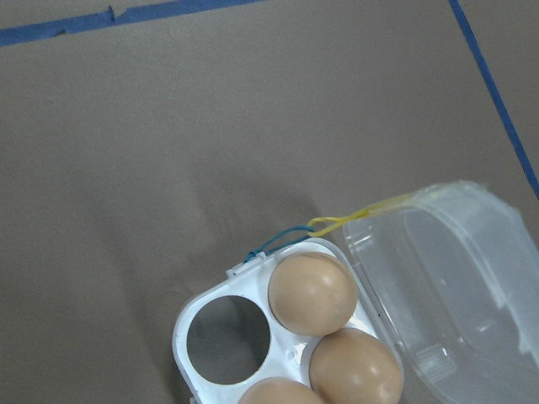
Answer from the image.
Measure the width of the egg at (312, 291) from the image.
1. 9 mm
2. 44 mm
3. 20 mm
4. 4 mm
2. 44 mm
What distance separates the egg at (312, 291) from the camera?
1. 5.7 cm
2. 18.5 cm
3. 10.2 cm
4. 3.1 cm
2. 18.5 cm
